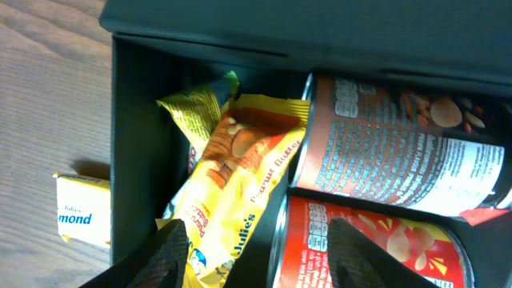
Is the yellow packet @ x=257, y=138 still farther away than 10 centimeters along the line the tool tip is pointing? Nope
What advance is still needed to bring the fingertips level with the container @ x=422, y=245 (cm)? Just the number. 3.6
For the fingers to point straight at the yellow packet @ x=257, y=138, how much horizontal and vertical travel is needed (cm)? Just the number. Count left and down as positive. (-0.2, -1.7)
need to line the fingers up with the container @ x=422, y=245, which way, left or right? right
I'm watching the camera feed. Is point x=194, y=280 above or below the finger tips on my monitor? Below
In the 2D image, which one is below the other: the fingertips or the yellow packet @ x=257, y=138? The fingertips
